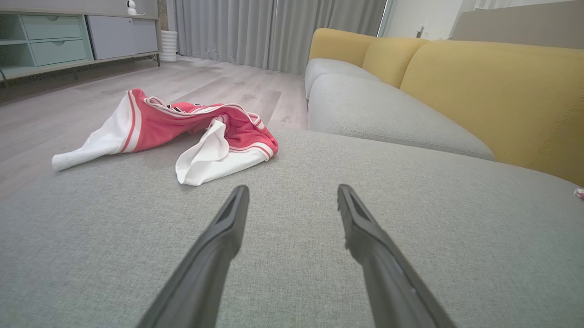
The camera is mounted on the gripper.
Could you estimate how far pixel 455,293 is from the camera, in millimetres?
approx. 198 mm
How far into the scene is pixel 524,230, counting from the camera, in millimetres?
approx. 276 mm
Tell me the distance between the camera and pixel 212,164. (Unit: millimetres)
approx. 285 mm
Report the point-to-point distance between pixel 455,293 and pixel 346,194. (Unit: millimetres)
approx. 190 mm
